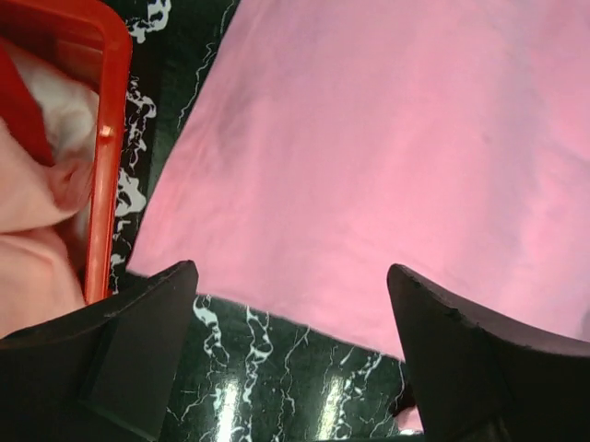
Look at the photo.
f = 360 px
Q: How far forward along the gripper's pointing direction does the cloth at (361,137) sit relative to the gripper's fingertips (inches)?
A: 8.2 inches
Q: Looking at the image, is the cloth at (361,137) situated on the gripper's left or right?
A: right
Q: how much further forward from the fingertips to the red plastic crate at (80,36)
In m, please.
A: 0.174 meters
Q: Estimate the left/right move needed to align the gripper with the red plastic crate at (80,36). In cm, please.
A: left: 14.8 centimeters
